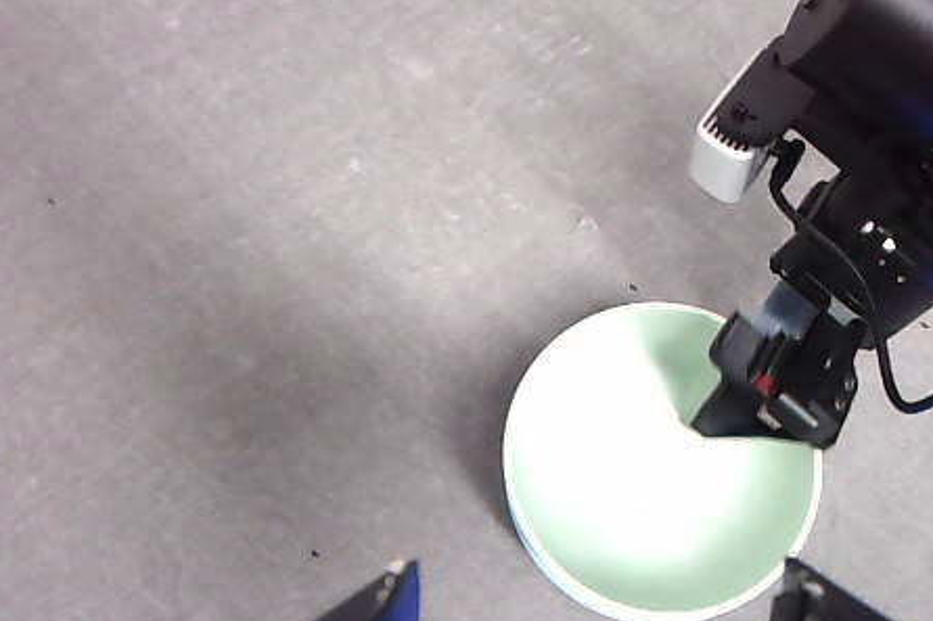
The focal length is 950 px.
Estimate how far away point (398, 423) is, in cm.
47.9
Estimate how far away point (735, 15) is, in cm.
60.9
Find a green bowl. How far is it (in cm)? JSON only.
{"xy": [660, 523], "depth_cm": 45.8}
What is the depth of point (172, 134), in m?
0.527
